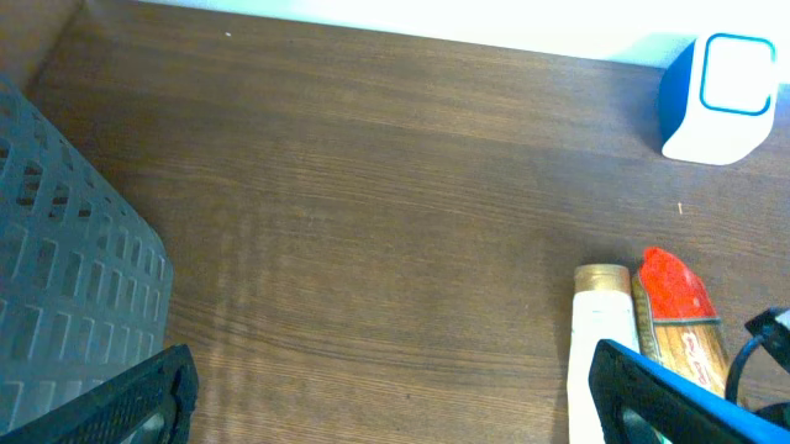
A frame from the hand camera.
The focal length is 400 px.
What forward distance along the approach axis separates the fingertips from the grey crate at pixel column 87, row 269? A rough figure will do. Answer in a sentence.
The forward offset of the grey crate from the gripper's fingertips along the approach axis is 15 centimetres.
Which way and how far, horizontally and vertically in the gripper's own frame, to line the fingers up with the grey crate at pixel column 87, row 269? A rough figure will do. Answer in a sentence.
To center the grey crate at pixel column 87, row 269 on the tool axis, the gripper moves 21 centimetres to the left and 7 centimetres down.
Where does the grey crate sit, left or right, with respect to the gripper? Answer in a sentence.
To reach the grey crate, the hand has to go left.
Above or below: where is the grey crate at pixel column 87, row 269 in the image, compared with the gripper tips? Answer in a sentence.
In the image, the grey crate at pixel column 87, row 269 is above the gripper tips.
